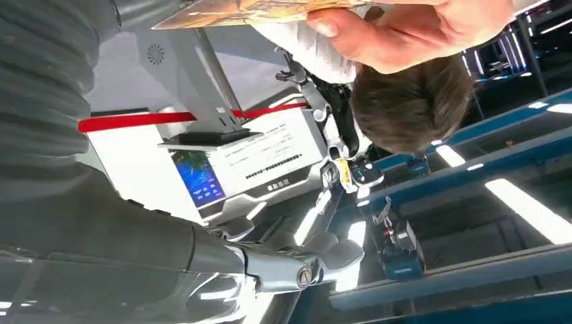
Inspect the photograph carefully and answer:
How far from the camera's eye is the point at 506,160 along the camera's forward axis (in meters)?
3.435

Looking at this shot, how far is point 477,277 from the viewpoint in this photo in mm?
1986

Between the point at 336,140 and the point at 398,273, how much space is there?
1.036 m

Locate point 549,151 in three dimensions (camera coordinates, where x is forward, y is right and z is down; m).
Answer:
(3.274, 2.979, -0.144)

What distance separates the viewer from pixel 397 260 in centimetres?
205.7

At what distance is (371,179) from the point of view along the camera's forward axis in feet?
7.282

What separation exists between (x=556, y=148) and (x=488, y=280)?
7.559 ft

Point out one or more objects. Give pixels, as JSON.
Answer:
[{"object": "card", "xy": [270, 10]}]

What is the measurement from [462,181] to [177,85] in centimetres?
363.7

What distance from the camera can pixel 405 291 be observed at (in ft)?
7.012

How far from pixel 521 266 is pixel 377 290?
951 mm

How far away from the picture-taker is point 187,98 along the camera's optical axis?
1368 millimetres

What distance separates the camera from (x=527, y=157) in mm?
3363

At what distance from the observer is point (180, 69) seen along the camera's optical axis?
1.302 meters

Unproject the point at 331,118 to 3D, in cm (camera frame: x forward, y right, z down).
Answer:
(183.4, 28.3, -28.7)
